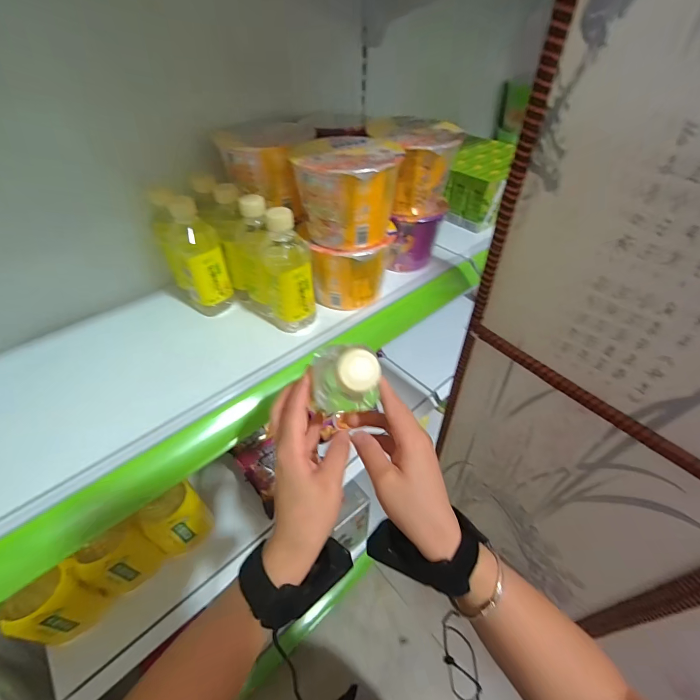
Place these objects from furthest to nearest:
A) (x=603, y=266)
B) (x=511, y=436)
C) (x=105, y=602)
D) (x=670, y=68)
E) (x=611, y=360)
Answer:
(x=511, y=436), (x=105, y=602), (x=611, y=360), (x=603, y=266), (x=670, y=68)

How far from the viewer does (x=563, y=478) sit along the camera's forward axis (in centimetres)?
69.5

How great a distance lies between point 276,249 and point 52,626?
64.9 centimetres

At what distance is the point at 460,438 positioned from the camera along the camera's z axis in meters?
0.902

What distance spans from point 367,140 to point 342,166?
113 mm

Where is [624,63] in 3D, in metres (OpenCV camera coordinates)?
(0.281, -0.294, 0.364)

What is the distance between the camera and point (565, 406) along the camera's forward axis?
62.2cm

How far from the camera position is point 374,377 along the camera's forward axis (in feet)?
0.850

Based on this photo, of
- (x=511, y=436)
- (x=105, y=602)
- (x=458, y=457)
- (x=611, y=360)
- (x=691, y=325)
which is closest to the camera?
(x=691, y=325)

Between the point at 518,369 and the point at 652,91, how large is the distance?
1.386ft

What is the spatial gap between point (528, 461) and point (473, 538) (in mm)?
559

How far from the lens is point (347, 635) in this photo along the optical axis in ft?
3.862

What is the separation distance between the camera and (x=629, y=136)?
0.386 meters

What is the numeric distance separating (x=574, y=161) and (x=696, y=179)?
0.123 meters

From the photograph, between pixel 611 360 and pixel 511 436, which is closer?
pixel 611 360

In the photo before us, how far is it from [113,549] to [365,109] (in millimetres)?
899

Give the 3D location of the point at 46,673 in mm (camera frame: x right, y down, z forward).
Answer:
(-479, 509, 561)

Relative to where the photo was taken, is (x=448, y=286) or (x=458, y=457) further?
(x=458, y=457)

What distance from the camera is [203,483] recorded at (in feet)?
2.563

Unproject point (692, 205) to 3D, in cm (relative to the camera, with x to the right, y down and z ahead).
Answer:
(36.4, -15.4, 37.8)

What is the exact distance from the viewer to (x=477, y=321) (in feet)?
2.183

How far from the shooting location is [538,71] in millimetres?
421

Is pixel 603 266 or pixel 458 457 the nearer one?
pixel 603 266
